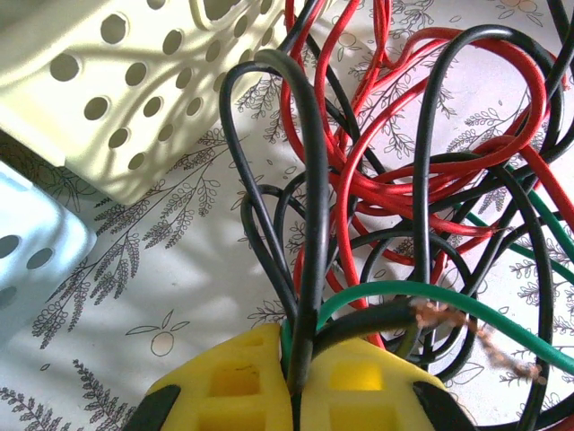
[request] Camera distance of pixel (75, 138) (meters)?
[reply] 0.093 meters
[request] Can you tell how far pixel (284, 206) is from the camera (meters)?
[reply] 0.134 meters
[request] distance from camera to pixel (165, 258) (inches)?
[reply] 5.3 inches
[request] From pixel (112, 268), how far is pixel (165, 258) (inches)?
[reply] 0.8 inches
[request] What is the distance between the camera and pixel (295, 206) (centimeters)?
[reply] 14.0 centimeters
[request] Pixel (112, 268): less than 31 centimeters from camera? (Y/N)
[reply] Y
